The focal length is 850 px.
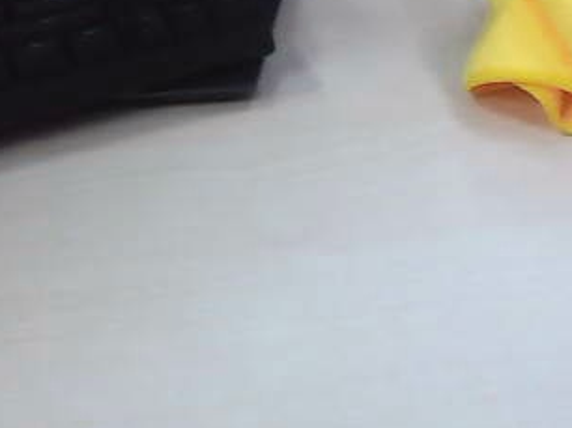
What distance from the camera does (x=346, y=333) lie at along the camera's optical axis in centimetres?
28.9

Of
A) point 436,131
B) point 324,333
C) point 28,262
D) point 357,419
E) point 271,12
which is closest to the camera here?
point 357,419

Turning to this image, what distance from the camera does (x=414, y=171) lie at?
0.360 metres

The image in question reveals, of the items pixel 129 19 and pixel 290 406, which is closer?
pixel 290 406

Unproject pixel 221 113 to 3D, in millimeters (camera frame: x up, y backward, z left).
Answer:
(49, -415, 31)

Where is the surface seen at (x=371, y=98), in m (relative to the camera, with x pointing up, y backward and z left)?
(0.057, -0.413, -0.042)

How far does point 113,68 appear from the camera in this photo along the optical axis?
0.394m

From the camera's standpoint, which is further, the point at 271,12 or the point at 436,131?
the point at 271,12

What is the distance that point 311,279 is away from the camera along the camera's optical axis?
313mm

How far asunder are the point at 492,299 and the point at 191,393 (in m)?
0.108

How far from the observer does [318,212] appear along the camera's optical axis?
34.4 cm

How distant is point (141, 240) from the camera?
0.342m

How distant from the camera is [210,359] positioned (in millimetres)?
287

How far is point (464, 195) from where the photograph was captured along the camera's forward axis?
34.3cm

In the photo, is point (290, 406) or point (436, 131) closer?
point (290, 406)

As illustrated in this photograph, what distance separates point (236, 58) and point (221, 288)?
5.62 inches

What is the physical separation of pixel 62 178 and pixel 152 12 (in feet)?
0.302

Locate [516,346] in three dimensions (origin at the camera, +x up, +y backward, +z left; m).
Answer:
(-0.044, -0.275, -0.076)

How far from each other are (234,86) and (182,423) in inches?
7.68

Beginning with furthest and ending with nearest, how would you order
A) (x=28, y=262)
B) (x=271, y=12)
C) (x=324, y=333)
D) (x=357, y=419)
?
(x=271, y=12)
(x=28, y=262)
(x=324, y=333)
(x=357, y=419)

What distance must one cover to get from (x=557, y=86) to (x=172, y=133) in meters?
0.177

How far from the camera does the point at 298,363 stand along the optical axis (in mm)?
281

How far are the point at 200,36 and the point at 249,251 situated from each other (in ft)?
0.411
